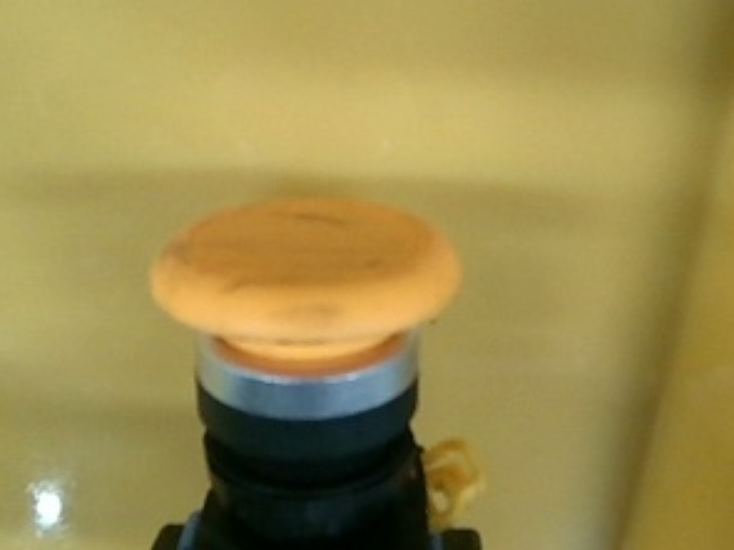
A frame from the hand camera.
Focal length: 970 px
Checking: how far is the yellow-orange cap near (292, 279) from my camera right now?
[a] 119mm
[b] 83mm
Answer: a
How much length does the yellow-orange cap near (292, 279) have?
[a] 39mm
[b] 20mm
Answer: a
